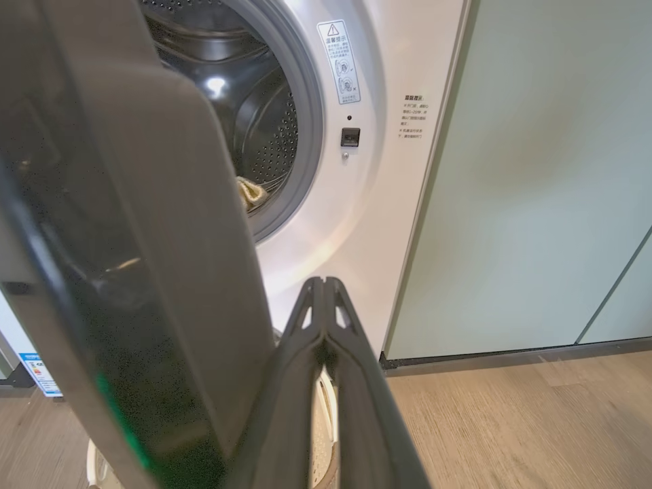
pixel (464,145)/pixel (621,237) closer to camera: pixel (464,145)
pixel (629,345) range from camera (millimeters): 782
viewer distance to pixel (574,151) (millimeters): 413
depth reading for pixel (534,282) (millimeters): 542
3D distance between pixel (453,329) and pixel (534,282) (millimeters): 151
